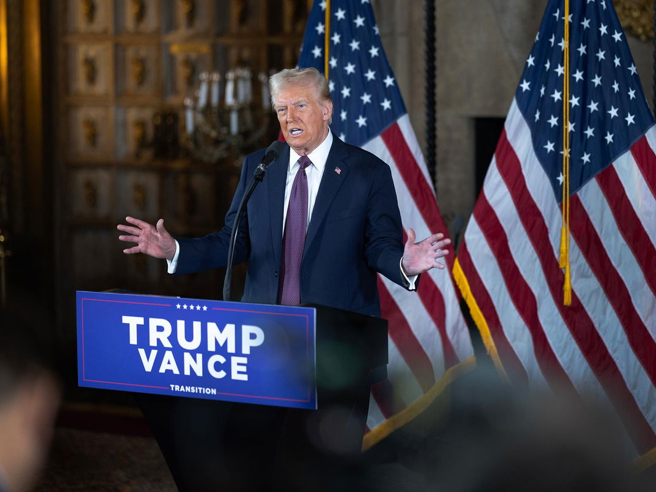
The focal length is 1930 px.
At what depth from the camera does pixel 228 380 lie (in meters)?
4.71

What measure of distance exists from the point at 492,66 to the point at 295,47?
2.65 m

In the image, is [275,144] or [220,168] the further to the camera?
[220,168]

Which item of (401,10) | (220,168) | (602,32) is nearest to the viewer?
(602,32)

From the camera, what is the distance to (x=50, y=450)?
31.2ft

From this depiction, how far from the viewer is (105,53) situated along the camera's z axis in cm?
1454

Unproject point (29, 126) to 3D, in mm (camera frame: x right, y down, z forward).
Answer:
(-2255, -903, 14601)

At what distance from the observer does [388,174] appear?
628 centimetres

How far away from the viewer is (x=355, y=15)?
9187 millimetres

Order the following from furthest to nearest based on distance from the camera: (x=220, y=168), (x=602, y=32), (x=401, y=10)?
(x=220, y=168)
(x=401, y=10)
(x=602, y=32)

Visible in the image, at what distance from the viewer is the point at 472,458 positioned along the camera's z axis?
919cm

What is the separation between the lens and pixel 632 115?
820 centimetres

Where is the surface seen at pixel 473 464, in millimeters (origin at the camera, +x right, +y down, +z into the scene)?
(681, 1019, 9037)

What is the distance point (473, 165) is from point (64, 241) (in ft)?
14.2

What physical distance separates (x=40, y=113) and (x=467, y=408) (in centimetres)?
540

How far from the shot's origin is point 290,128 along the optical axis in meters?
6.03

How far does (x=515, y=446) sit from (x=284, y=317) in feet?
16.5

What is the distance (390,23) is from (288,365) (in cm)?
754

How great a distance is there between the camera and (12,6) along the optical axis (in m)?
14.3

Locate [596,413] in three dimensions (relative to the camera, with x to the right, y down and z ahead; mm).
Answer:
(1164, 728, 8395)

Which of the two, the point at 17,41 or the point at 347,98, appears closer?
the point at 347,98

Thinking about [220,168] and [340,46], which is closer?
[340,46]

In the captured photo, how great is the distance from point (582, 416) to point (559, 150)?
129cm
